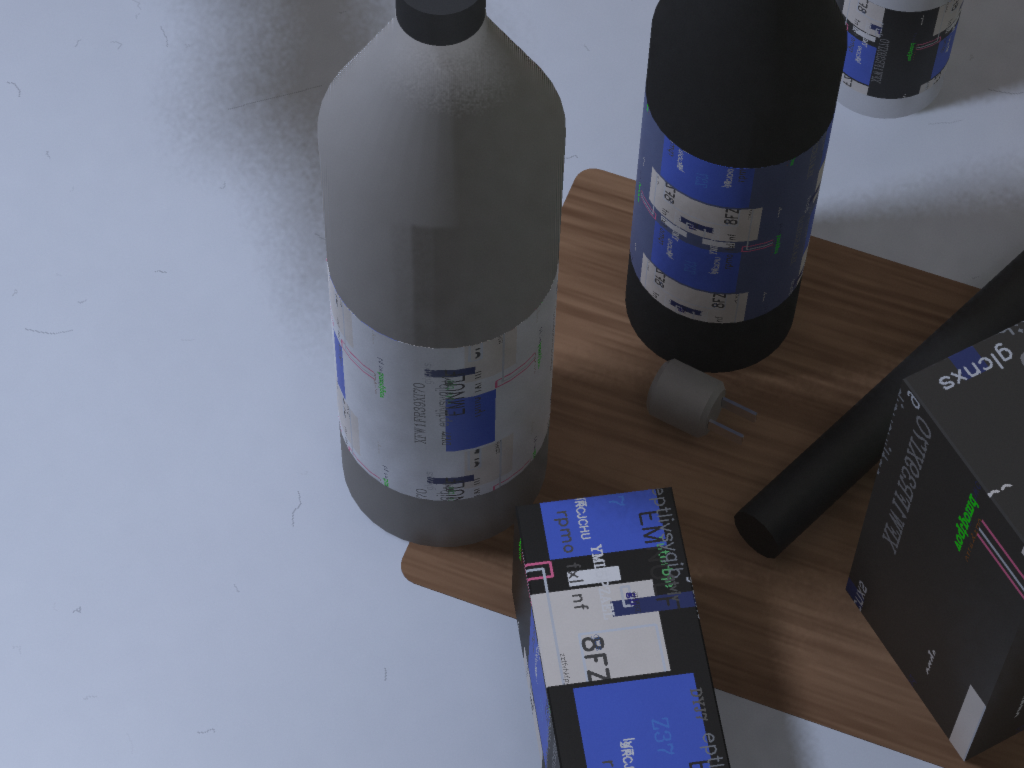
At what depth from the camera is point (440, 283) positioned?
93.2 centimetres

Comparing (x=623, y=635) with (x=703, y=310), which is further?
(x=703, y=310)

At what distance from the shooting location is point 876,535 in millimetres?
1036

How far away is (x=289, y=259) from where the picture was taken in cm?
117.7

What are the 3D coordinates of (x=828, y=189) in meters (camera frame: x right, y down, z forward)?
(0.145, -0.089, 1.203)

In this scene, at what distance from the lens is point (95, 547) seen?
1.098 metres

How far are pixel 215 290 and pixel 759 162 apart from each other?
0.907ft

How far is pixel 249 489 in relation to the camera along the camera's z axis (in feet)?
3.656

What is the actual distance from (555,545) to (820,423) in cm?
17.1

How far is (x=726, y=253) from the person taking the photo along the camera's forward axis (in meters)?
1.070

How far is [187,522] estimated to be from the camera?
3.627 feet

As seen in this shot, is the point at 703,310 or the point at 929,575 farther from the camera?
the point at 703,310

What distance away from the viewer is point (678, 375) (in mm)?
1114

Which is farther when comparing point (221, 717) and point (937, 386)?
point (221, 717)

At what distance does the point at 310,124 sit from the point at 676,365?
0.730 feet

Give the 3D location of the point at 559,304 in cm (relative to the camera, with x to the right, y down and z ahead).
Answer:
(2.1, -3.5, 116.6)

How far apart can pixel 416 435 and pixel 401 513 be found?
6.8cm

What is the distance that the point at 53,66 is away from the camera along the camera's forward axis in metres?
1.233

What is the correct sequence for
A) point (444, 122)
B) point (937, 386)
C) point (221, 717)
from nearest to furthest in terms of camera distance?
point (444, 122), point (937, 386), point (221, 717)

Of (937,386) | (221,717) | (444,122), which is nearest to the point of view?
(444,122)

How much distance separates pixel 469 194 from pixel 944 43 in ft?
1.224

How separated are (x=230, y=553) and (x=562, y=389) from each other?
6.39 inches

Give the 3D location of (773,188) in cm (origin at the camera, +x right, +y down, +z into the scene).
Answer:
(10.3, -7.7, 103.6)
